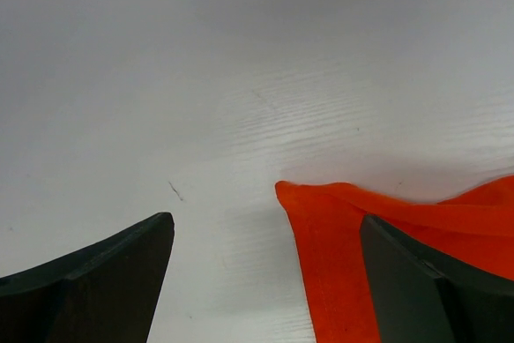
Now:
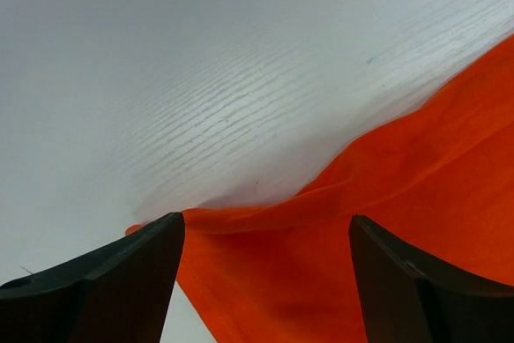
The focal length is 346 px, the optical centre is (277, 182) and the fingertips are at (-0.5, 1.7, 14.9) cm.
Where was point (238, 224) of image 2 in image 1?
[380, 208]
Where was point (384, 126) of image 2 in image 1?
out of view
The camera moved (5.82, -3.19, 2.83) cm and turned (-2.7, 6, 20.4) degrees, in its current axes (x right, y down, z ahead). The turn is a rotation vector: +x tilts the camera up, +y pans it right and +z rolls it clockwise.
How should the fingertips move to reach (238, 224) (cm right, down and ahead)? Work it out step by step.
Match in image 1: (380, 208)
Lens distortion: small
Without the rotation = (380, 208) rotated by (2.7, -6, -20.4) degrees = (342, 161)
Shift in x = 342 - 238 = 104 px
Pixels from centre = 342 - 277 = 65 px
Depth = (focal length · move right - pixels from centre · move ahead) / shift = (346 · 5.82 - 65 · 2.83) / 104 = (2013.72 - 183.95) / 104 = 1829.77 / 104 = 17.6 cm
Right of the camera = (x - centre x) · depth / focal length = (238 - 277) · 17.6 / 346 = -2.0 cm
Down from the camera = (y - centre y) · depth / focal length = (224 - 182) · 17.6 / 346 = 2.1 cm
From the fingertips = (right, down, depth) - fingertips = (-2.0, 2.1, 17.6) - (-0.5, 1.7, 14.9) = (-1.5, 0.4, 2.7) cm
Between the fingers? no
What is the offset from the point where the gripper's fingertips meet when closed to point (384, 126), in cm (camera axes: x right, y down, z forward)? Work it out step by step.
Match in image 1: out of view, so can't triangulate
Estimated depth ≈ 17.5 cm
Right of the camera = (x - centre x) · depth / focal length = (384 - 277) · 17.5 / 346 = 5.4 cm
Down from the camera = (y - centre y) · depth / focal length = (126 - 182) · 17.5 / 346 = -2.8 cm
From the fingertips = (right, down, depth) - fingertips = (5.4, -2.8, 17.5) - (-0.5, 1.7, 14.9) = (5.9, -4.5, 2.6) cm
Between the fingers? no
